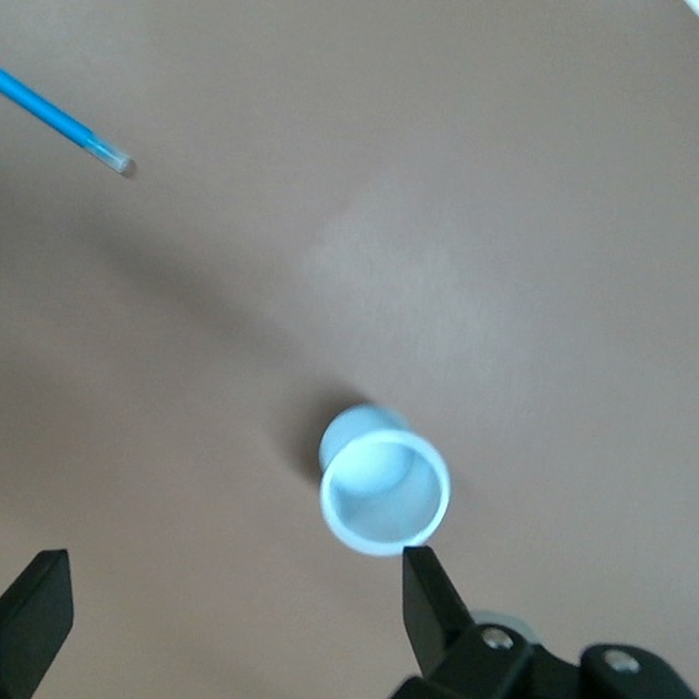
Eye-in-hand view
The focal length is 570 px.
**Question:** Determine the axial distance between the fingertips and the blue cup. Use m.
**Answer:** approx. 0.314 m

**Question:** Tell me the sideways distance I'd have to cover to line up with the blue cup. Use m.
**Answer:** right by 0.110 m

